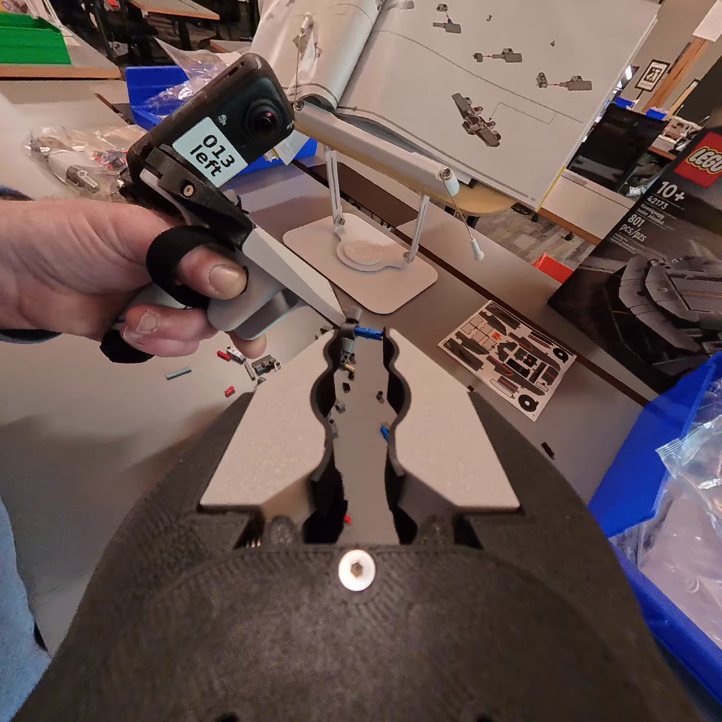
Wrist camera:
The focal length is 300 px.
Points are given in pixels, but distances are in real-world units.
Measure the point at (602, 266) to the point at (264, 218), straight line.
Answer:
52.6 centimetres
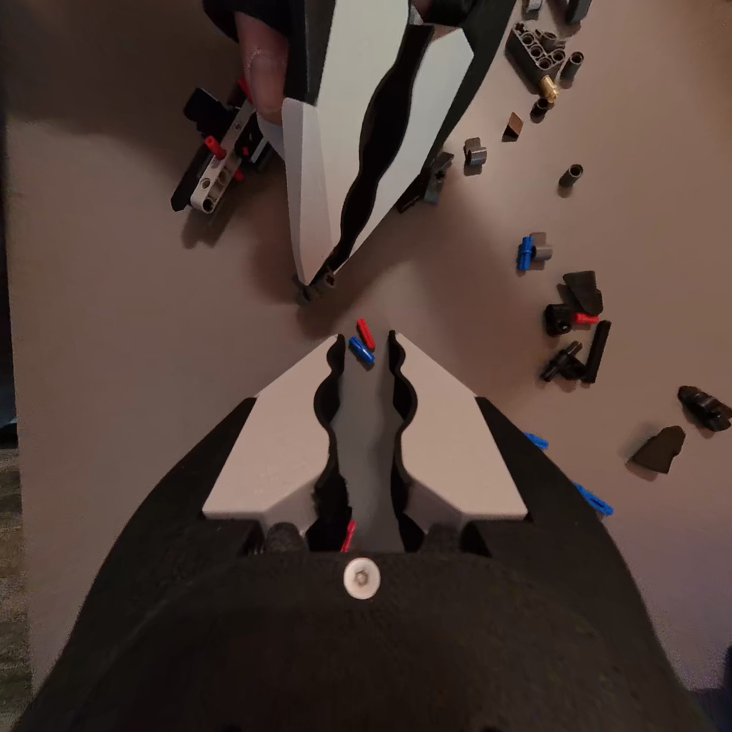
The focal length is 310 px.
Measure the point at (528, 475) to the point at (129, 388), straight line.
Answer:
18.4 centimetres
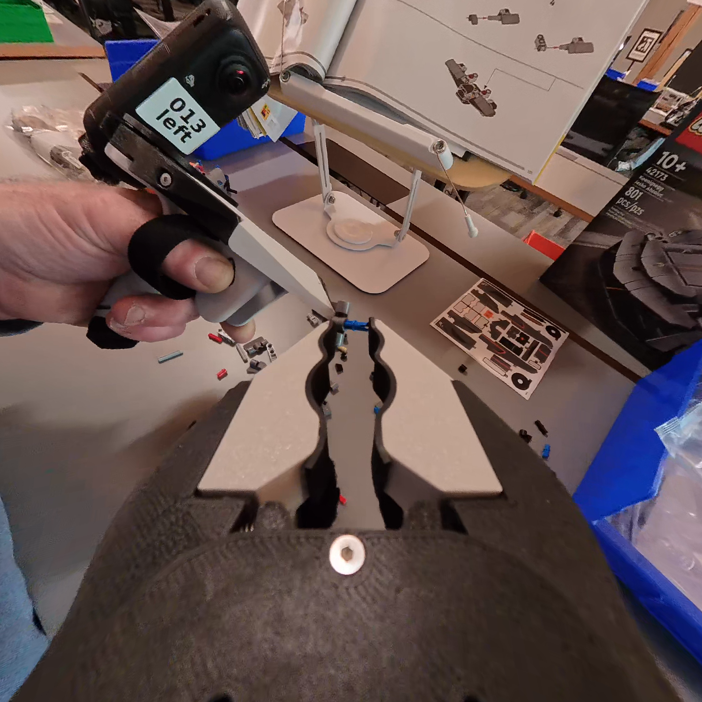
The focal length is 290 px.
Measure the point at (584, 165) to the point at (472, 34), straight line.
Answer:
197.9 centimetres
